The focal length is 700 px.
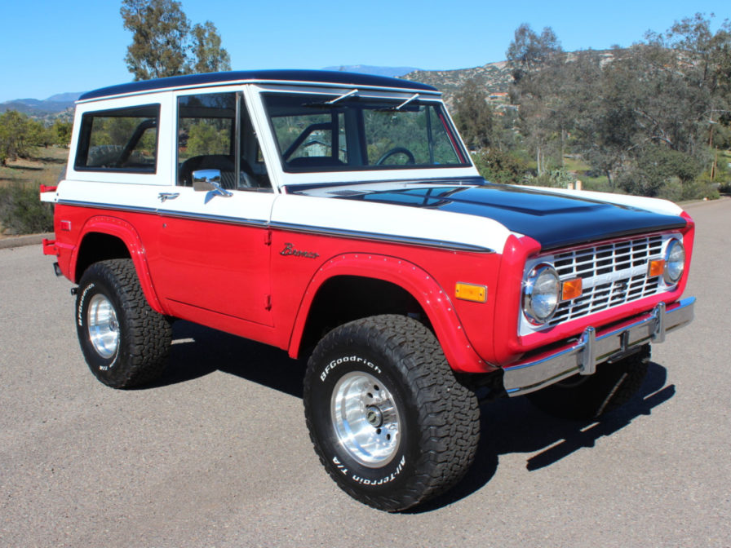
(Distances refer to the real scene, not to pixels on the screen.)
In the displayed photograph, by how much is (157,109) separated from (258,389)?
2.06 m

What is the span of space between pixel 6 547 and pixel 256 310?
1.64 m

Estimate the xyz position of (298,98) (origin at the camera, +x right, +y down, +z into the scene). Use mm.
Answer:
(-404, -1056, 4221)

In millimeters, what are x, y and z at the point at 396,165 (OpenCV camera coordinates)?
(203, -722, 4665)

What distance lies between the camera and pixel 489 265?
2898 millimetres

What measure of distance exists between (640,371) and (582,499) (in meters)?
1.10

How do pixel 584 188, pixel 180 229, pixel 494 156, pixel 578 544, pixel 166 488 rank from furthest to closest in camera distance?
pixel 584 188 → pixel 494 156 → pixel 180 229 → pixel 166 488 → pixel 578 544

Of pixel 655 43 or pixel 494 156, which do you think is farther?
pixel 655 43

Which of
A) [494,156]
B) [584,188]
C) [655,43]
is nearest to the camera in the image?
[494,156]

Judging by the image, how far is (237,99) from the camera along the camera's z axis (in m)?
4.14

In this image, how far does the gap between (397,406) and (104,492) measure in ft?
5.27

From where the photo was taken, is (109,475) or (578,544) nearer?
(578,544)

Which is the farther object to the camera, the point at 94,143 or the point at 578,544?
the point at 94,143

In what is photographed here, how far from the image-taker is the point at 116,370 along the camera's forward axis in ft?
16.1

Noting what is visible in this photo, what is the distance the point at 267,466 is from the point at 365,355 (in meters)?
1.03

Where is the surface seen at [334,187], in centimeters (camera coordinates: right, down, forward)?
(-18, -51, 420)

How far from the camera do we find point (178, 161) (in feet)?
14.8

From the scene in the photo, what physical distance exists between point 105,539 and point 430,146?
320 cm

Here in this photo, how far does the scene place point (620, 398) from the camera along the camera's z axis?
4.31m

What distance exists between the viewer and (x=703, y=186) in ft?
84.0

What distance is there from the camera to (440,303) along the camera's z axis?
3.05 m

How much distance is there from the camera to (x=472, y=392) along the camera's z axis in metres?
3.24

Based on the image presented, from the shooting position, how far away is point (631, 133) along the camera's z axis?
3261 cm
